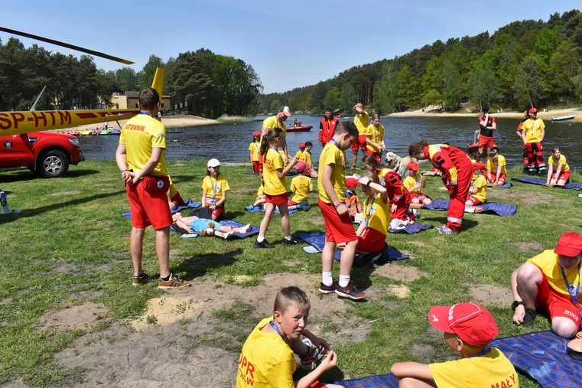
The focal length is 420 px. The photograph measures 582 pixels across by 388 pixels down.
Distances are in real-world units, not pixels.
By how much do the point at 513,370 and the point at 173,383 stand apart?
7.71 feet

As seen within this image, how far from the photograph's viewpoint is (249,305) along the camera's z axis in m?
4.44

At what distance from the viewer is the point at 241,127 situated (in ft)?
230

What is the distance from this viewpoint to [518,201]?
9.65 m

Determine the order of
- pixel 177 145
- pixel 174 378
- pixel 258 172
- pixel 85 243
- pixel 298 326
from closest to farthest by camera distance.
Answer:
pixel 298 326 → pixel 174 378 → pixel 85 243 → pixel 258 172 → pixel 177 145

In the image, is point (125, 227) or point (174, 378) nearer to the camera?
point (174, 378)

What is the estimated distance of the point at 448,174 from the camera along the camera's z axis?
7.02 meters

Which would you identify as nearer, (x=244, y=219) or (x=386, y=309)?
(x=386, y=309)

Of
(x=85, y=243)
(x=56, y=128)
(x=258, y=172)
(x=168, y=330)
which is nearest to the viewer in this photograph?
(x=168, y=330)

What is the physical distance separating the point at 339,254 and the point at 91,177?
10114mm

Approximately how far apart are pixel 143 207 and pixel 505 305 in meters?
4.06

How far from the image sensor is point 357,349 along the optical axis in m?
3.66

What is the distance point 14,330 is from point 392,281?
4.02 meters

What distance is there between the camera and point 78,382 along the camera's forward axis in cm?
318

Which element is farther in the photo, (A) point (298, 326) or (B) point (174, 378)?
(B) point (174, 378)

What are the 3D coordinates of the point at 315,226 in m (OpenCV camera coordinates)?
(0.44, 0.58, 7.61)

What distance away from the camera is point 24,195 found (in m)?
10.0

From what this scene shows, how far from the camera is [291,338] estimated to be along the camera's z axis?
111 inches

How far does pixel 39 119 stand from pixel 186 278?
273 inches

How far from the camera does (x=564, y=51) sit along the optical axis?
75.5 metres

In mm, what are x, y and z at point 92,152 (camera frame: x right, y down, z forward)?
(-14137, -2948, 29577)

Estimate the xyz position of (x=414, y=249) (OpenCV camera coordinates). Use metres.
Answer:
(1.84, 0.83, 6.30)

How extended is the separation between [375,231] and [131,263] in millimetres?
3292
